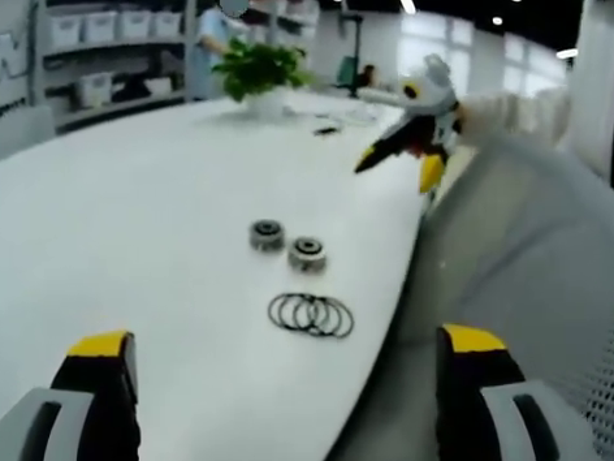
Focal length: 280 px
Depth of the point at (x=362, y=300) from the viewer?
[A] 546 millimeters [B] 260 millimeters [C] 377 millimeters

[B]

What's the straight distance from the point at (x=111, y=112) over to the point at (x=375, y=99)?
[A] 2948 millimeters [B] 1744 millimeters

[A]

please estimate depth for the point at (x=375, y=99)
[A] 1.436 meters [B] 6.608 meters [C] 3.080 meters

[C]

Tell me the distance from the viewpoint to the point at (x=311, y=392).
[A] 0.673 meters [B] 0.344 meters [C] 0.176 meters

[C]

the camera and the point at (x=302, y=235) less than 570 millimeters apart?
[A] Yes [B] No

[A]

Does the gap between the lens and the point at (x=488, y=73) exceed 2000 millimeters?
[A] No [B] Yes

[B]

